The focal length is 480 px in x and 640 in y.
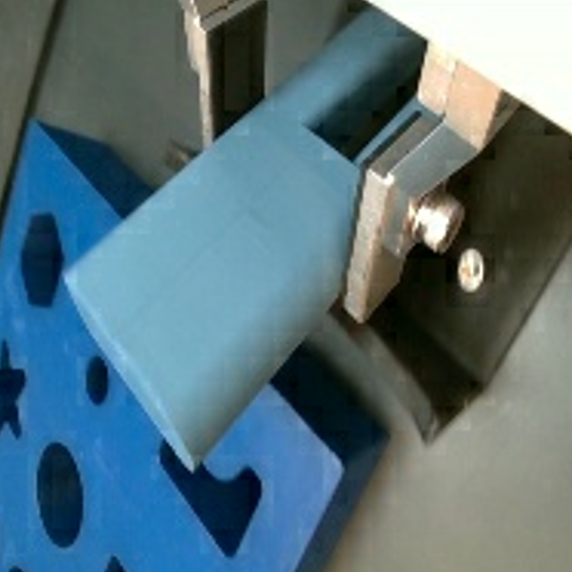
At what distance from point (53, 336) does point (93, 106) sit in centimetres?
12.7

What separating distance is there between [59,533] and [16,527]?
0.035 metres

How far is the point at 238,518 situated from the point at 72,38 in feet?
0.886

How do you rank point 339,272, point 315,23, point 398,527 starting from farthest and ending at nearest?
point 315,23 > point 398,527 > point 339,272

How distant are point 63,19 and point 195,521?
282 mm

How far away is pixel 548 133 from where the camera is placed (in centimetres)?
17.6

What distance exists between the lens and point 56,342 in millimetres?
254

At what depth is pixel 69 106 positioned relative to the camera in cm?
33.1

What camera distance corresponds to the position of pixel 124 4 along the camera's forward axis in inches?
11.97

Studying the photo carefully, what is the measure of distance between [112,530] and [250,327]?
0.503ft

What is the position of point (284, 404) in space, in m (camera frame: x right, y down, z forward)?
(-0.001, 0.033, 0.180)

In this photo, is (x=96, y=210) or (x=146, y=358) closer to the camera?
(x=146, y=358)

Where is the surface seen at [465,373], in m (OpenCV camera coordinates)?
(0.067, 0.025, 0.183)

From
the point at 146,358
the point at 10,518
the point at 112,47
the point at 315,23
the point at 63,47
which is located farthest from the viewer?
the point at 63,47

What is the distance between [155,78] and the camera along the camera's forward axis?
11.35 inches

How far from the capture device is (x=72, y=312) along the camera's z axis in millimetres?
244

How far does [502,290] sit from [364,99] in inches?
2.90

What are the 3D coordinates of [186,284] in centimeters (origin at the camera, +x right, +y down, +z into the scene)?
(-2.7, 0.0, 12.8)

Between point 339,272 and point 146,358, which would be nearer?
point 146,358

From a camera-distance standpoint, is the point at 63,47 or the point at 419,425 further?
the point at 63,47

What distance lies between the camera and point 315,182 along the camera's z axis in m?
0.146

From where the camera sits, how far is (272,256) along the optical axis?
0.134 m

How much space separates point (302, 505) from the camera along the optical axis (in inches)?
6.91
